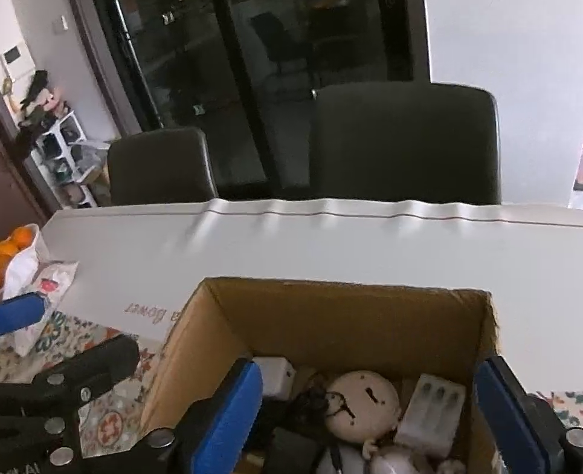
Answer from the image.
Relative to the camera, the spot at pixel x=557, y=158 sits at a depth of 115.1 cm.
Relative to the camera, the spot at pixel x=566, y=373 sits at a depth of 28.6 cm.
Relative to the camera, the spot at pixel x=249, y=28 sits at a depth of 137.2 cm.
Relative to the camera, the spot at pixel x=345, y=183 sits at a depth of 75.2 cm.
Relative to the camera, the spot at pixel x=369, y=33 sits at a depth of 122.7 cm.
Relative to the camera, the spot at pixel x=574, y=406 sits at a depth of 25.8 cm.
